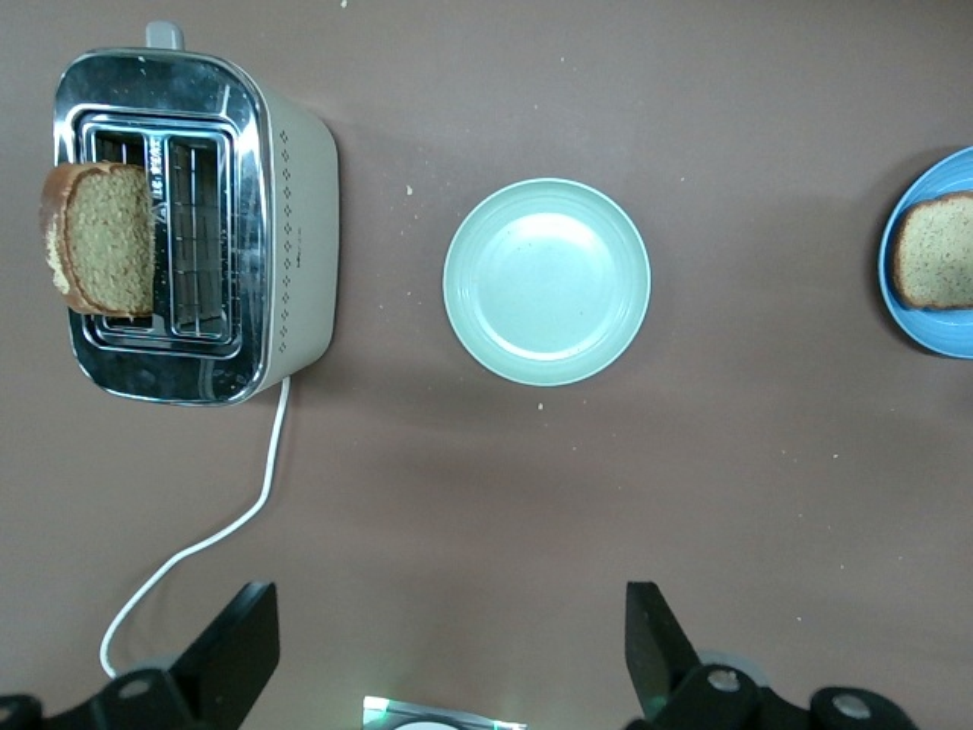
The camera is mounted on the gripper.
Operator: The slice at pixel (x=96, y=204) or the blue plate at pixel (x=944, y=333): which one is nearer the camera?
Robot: That's the slice.
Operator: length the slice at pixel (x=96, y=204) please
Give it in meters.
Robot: I'd put the slice at pixel (x=96, y=204) at 0.101 m.
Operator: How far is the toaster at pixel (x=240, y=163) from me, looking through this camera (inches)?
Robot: 15.9 in or so.
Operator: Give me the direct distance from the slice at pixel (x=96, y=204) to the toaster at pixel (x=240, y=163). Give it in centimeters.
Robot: 9.8 cm
